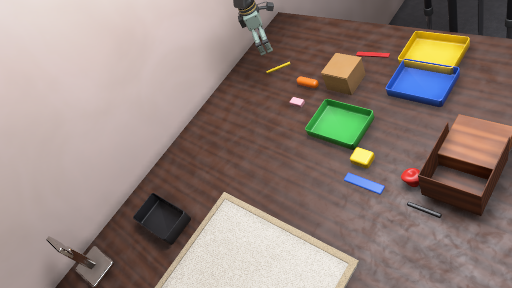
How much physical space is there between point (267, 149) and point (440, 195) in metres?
0.57

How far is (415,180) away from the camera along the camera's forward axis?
1.11m

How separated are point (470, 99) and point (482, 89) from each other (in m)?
0.05

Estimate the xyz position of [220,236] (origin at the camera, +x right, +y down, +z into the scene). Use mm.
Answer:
(-109, 284, 1282)

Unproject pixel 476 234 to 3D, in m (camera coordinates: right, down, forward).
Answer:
(0.530, 0.218, 1.006)

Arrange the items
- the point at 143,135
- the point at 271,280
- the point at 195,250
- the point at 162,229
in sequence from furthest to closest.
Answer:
the point at 143,135, the point at 162,229, the point at 195,250, the point at 271,280

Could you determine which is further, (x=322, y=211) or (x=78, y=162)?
(x=78, y=162)

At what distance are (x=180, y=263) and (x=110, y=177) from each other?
420mm

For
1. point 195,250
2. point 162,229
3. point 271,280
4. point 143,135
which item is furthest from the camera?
point 143,135

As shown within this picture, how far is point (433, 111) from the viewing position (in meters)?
1.25

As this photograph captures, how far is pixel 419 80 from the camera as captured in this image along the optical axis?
1340 millimetres

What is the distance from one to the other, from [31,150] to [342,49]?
1110 mm

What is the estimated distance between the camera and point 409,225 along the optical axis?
1082 mm

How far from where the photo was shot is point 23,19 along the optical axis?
1.13 meters

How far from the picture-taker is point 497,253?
0.96 meters

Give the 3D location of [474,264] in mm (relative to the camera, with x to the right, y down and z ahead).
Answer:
(507, 279, 969)

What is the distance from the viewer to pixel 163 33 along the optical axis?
1.46 meters

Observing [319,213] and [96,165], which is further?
[96,165]

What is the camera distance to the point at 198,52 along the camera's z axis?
5.264 feet

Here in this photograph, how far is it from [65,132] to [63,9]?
36.7 cm

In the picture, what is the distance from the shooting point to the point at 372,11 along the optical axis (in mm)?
2502

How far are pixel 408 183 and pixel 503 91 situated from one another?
40.5 cm

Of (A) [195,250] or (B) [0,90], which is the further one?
(A) [195,250]
